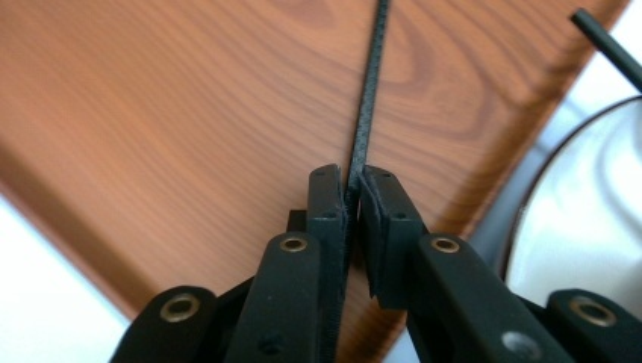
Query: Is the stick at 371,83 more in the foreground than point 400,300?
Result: no
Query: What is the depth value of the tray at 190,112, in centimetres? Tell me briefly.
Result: Seen from the camera, the tray at 190,112 lies at a depth of 11.6 cm.
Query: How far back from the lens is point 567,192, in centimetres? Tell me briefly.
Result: Point 567,192 is at a depth of 11.1 cm.
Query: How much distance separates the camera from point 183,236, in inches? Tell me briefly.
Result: The z-distance from the camera to point 183,236 is 4.2 in.
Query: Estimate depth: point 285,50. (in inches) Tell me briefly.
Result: From the viewpoint of this photo, point 285,50 is 5.0 in away.
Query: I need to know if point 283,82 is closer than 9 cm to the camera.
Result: no
